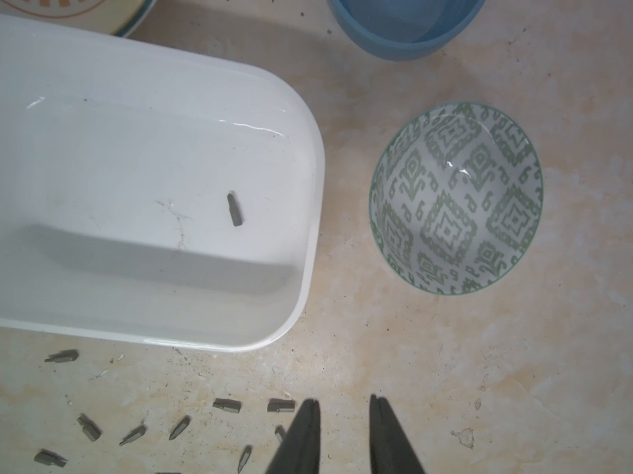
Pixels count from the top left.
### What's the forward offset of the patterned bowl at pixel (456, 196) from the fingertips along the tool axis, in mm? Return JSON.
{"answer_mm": 158}

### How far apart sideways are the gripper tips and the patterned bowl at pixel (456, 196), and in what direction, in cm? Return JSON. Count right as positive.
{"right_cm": 8.6}

